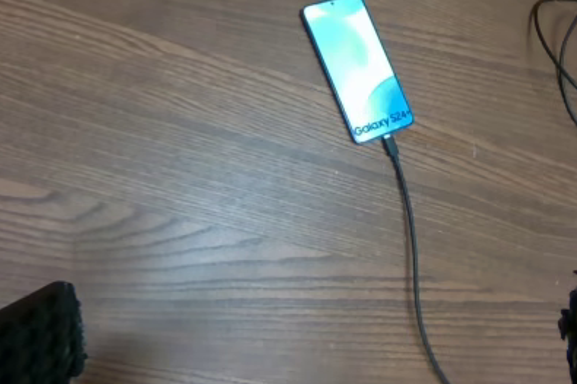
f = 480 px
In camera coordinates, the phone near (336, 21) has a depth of 50.5 cm.
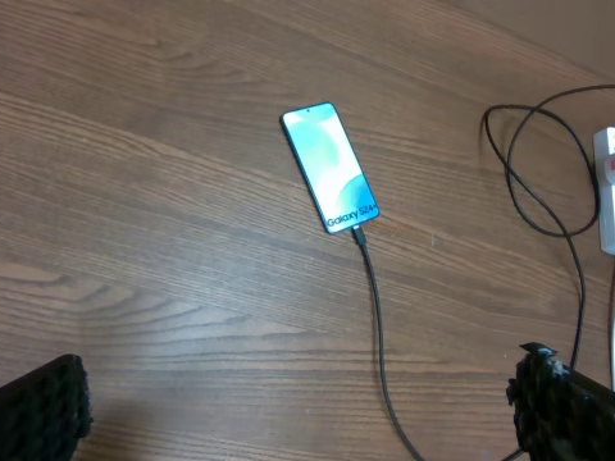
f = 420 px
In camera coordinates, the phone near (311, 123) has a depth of 50.6 cm.
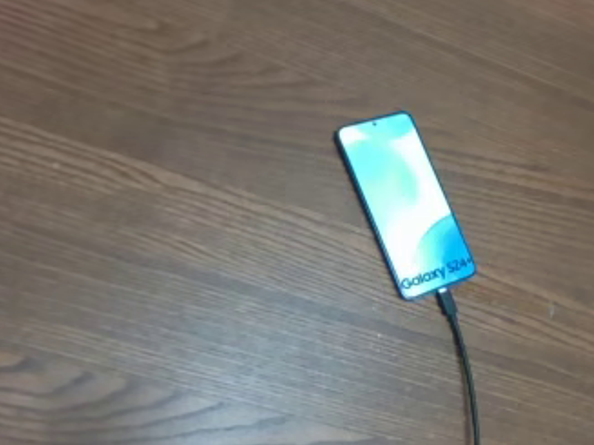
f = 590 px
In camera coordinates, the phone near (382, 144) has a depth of 50.3 cm.
